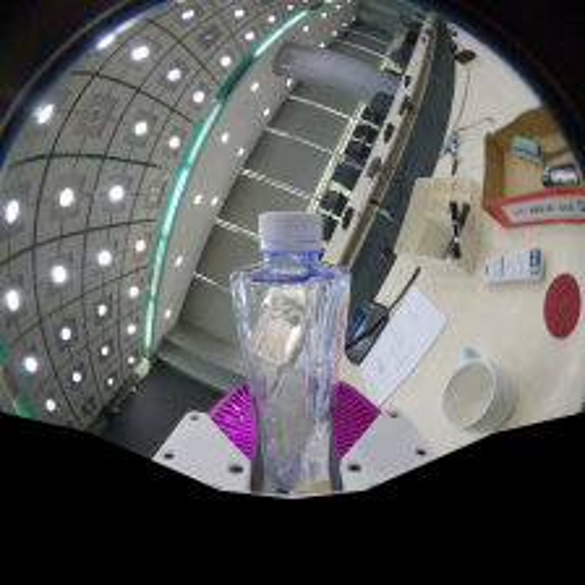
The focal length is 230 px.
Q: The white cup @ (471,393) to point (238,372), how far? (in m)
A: approx 4.89 meters
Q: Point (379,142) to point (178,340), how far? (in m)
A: approx 5.18 meters
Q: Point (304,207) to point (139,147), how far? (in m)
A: approx 3.97 meters
